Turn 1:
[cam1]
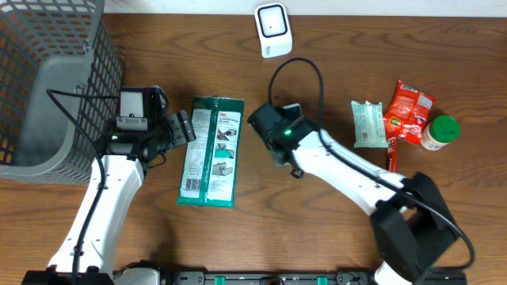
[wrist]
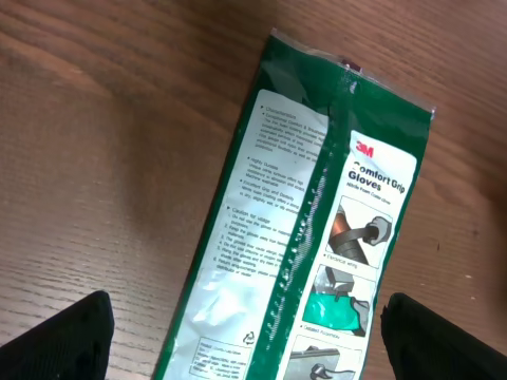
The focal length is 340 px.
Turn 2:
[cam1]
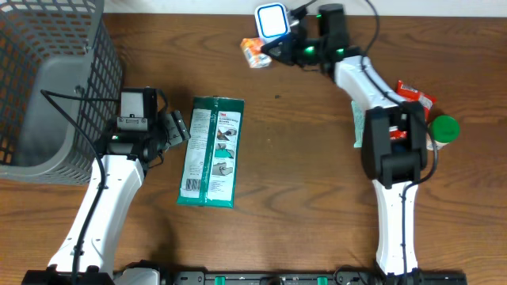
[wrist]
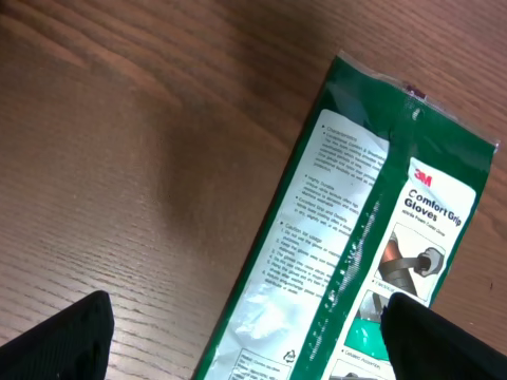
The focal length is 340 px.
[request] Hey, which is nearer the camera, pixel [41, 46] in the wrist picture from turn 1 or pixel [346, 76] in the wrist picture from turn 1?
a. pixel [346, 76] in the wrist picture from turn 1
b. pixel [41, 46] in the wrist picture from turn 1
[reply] b
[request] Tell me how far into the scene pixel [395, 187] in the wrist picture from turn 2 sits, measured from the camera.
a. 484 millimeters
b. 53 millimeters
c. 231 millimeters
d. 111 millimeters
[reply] c
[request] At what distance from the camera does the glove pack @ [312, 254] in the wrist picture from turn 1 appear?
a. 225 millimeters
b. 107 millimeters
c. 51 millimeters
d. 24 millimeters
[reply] a
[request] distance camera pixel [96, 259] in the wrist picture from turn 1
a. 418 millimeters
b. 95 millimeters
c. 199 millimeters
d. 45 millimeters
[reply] c
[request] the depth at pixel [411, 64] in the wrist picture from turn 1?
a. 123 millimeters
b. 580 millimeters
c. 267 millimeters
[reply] c
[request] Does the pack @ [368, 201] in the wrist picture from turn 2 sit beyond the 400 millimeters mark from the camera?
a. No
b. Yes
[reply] a
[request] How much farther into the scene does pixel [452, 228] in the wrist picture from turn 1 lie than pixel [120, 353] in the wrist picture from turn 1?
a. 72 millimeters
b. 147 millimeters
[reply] a
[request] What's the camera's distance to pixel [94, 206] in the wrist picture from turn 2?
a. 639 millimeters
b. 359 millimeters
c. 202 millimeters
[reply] c
